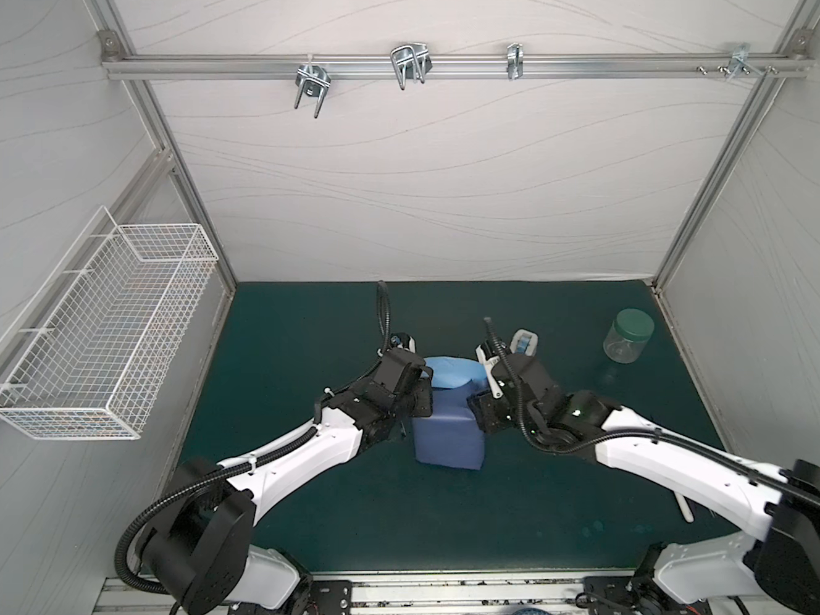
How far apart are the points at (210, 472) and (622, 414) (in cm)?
46.9
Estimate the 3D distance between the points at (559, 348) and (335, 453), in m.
0.69
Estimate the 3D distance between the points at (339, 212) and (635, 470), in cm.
85.7
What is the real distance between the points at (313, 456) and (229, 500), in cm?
10.0
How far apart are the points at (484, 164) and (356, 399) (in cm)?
62.8
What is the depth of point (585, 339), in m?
1.09
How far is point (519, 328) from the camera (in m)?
1.09
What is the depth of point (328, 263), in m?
1.23
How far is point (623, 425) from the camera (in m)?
0.55
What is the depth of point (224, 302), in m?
1.25
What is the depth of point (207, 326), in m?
1.18
